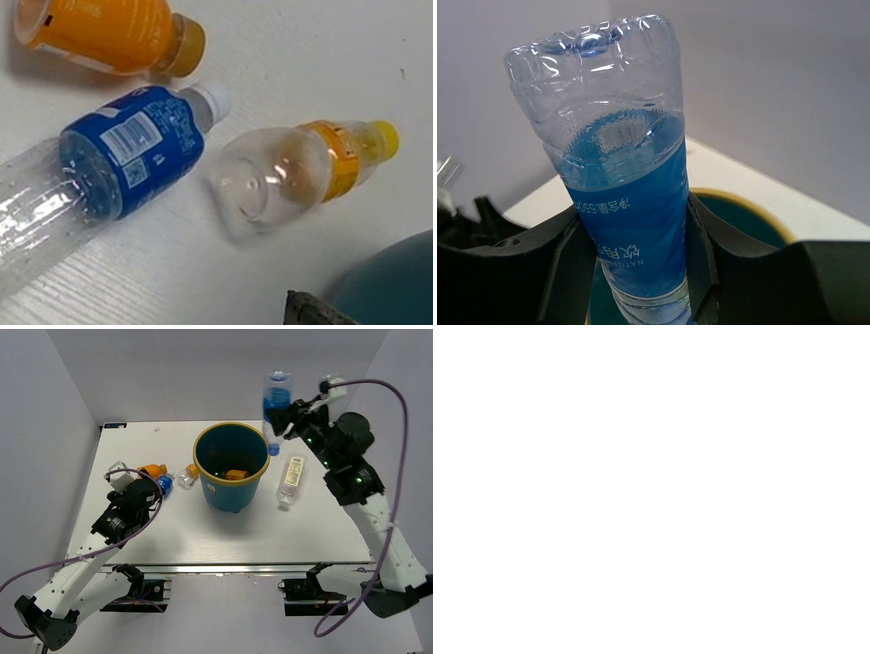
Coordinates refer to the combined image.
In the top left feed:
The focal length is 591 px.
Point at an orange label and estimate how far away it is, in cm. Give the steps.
Location: (342, 159)
Endpoints: (321, 121), (345, 192)
Size in the image = sqrt((345 - 321)^2 + (192 - 121)^2) = 75 px
Physical size ≈ 5.1 cm
Distance from the camera = focal length * physical size / size in the image = 591 * 5.1 / 75 = 40.2 cm
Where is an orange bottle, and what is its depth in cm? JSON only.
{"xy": [98, 9], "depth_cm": 33.6}
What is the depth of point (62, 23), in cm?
33.2
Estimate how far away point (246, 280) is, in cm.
40.9
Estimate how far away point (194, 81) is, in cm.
42.5
